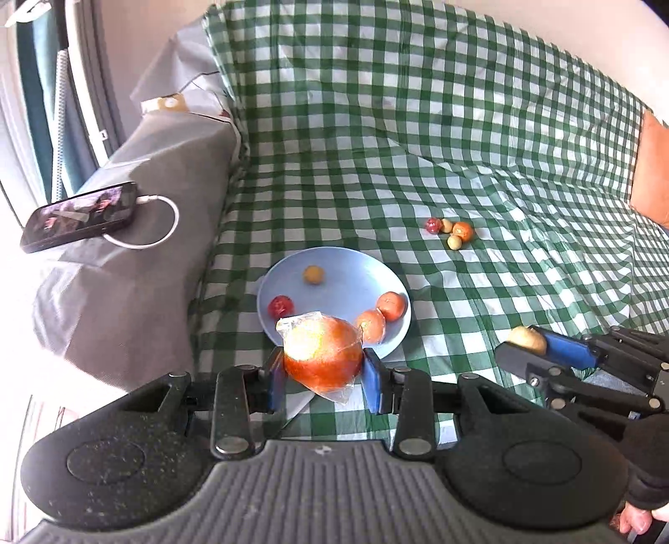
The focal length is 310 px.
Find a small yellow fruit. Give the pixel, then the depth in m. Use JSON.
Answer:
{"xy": [314, 275], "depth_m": 0.422}

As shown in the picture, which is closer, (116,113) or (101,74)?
(101,74)

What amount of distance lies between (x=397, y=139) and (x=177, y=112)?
48.3cm

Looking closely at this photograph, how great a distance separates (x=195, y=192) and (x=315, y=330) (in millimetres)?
348

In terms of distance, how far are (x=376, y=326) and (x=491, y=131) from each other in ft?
2.142

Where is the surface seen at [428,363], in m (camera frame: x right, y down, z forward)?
(0.128, 0.104, 0.362)

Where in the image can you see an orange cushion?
[652, 176]

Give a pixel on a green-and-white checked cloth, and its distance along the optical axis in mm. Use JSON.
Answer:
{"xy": [418, 126], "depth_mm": 666}

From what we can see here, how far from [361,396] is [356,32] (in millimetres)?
707

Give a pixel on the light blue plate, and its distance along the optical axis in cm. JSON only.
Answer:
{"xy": [343, 268], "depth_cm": 45.1}

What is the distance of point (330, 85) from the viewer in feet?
1.948

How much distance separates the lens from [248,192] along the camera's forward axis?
0.584 meters

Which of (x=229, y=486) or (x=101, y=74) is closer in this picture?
(x=229, y=486)

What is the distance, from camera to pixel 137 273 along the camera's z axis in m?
0.265

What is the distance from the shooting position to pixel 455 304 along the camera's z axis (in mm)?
427

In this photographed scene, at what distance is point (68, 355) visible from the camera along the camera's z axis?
0.599 feet

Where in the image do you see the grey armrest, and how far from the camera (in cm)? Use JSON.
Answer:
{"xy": [167, 168], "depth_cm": 36.0}

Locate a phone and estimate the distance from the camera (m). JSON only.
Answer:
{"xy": [80, 216], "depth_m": 0.256}

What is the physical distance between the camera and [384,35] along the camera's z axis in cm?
53.2

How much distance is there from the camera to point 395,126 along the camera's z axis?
65.9cm

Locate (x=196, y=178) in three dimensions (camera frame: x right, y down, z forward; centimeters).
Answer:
(-18.5, -14.3, 40.2)

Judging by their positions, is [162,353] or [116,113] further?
[116,113]

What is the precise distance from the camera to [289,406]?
319 millimetres
